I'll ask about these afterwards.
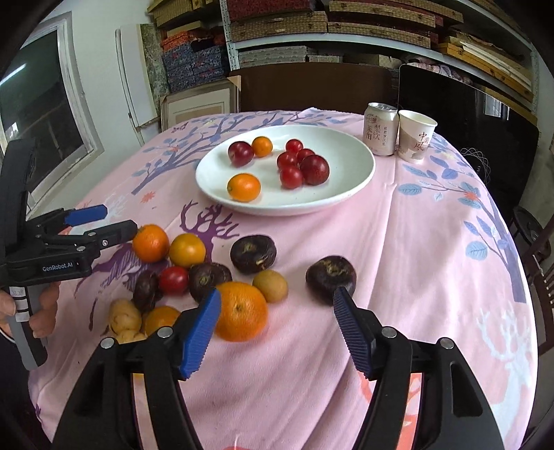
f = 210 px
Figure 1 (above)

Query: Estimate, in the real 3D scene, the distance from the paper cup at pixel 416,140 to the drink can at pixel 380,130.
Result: 2.5 inches
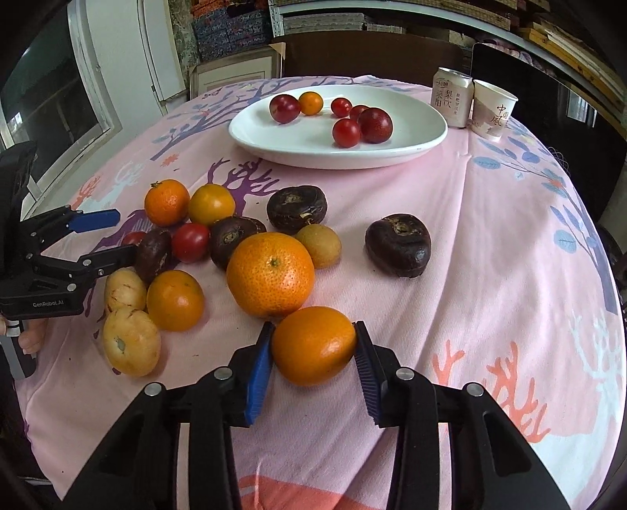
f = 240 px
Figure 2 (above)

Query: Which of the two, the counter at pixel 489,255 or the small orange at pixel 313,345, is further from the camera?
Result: The counter
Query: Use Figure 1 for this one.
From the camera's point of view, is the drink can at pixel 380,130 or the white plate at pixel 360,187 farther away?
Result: The drink can
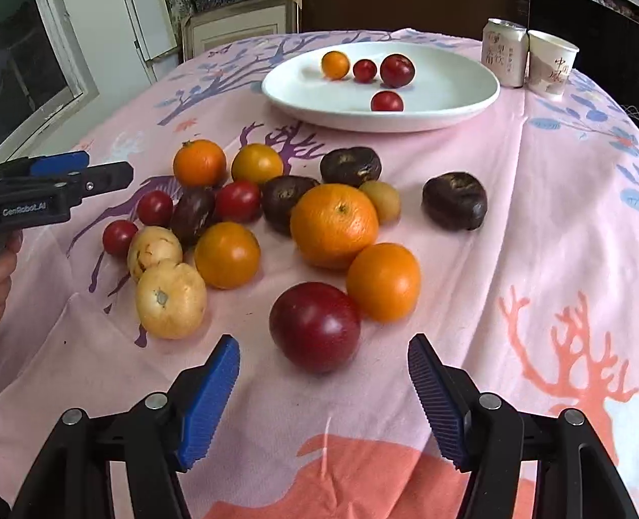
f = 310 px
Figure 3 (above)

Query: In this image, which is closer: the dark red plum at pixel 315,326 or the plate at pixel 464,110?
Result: The dark red plum
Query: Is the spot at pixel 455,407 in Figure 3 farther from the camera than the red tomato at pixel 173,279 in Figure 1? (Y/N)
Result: N
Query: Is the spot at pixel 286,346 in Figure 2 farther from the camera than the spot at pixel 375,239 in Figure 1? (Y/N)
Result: N
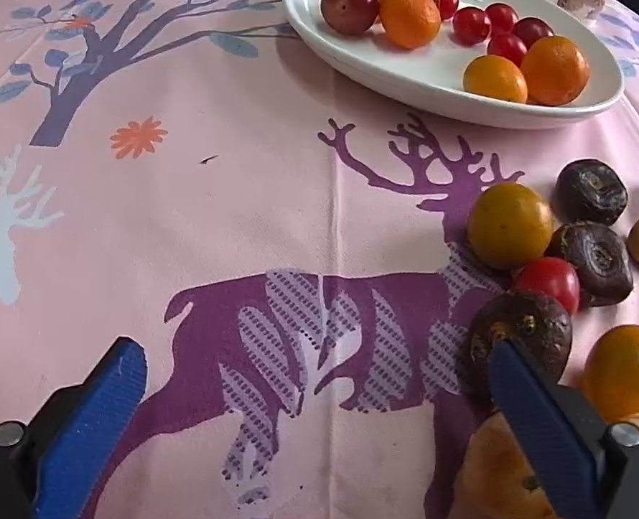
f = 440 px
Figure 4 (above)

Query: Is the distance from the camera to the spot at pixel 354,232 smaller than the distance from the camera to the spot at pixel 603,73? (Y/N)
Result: Y
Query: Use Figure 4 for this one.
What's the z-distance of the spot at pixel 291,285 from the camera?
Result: 6.8 inches
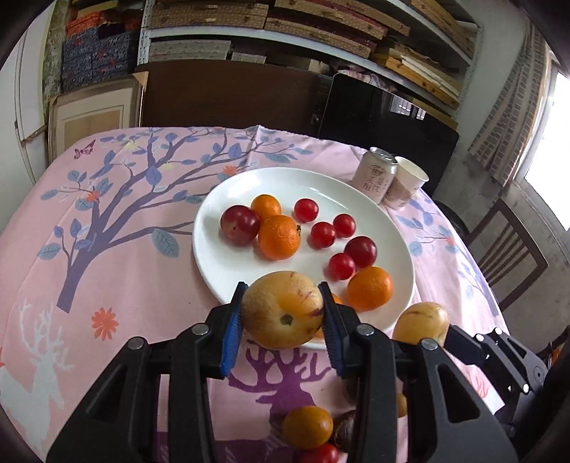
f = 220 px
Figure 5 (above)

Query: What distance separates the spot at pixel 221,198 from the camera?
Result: 9.7 inches
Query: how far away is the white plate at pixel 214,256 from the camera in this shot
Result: 7.9 inches
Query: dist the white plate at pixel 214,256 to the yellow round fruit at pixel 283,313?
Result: 5.0 inches
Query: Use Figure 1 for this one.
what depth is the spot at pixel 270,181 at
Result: 11.4 inches
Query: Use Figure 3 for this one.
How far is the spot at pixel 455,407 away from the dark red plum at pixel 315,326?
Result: 2.6 inches
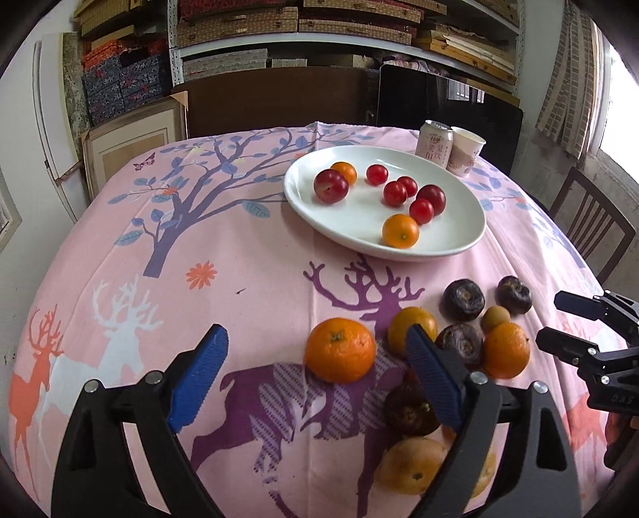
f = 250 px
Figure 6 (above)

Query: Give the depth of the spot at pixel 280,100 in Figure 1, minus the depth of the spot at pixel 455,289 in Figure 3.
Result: 33.4 inches
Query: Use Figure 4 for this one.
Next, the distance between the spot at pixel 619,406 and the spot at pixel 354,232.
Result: 5.1 inches
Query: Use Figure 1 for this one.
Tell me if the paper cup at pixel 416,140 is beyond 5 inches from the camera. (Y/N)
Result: Y
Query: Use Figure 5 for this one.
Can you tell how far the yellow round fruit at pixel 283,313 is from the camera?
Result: 3.6 inches
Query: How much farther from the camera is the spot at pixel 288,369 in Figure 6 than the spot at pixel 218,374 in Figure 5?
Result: 3.9 inches
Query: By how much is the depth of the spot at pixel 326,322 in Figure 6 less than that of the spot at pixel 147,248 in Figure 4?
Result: 1.0 inches
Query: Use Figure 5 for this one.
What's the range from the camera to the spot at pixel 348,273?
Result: 8.3 inches
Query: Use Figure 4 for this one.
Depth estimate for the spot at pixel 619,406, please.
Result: 4.9 inches
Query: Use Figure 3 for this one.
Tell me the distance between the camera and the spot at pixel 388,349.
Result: 5.6 inches
